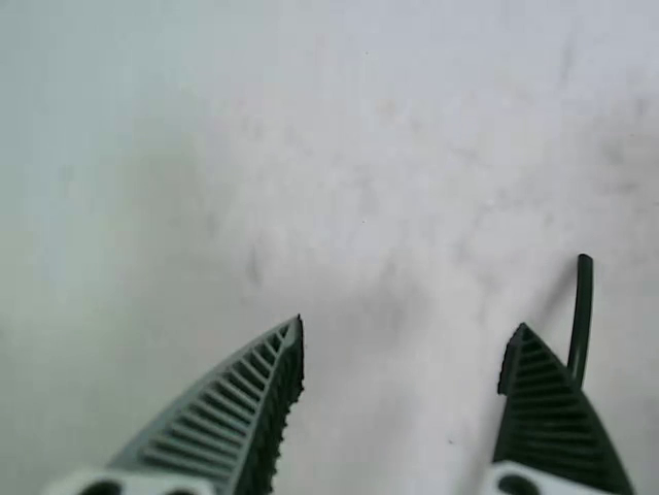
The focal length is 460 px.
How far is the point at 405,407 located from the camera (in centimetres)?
16.0

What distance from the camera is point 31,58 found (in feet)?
0.802

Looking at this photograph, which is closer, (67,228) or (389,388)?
(389,388)

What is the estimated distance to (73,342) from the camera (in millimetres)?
195

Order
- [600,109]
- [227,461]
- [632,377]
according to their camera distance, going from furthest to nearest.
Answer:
[600,109] > [632,377] > [227,461]

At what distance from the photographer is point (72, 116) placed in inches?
8.96

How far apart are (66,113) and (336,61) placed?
13.5 cm

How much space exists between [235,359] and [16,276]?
0.528ft

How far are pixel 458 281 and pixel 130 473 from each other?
123 mm

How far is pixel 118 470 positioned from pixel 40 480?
0.474ft

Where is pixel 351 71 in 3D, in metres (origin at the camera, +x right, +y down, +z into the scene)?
(0.009, -0.075, 0.198)

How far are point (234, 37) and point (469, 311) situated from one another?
6.35 inches

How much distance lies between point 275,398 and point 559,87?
6.11 inches

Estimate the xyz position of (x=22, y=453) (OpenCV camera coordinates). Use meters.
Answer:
(-0.124, 0.083, 0.187)

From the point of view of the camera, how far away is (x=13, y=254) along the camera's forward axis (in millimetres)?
214

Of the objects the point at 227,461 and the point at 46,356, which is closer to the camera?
the point at 227,461

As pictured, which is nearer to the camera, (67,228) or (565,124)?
(565,124)

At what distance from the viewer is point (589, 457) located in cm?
8.5

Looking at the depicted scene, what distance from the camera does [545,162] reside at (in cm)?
17.0

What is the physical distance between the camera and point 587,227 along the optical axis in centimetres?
16.1

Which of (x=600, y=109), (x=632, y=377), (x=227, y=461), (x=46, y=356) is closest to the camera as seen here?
(x=227, y=461)

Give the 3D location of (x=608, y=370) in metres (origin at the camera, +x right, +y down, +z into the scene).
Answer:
(0.089, 0.039, 0.149)

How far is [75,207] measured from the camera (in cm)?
21.3
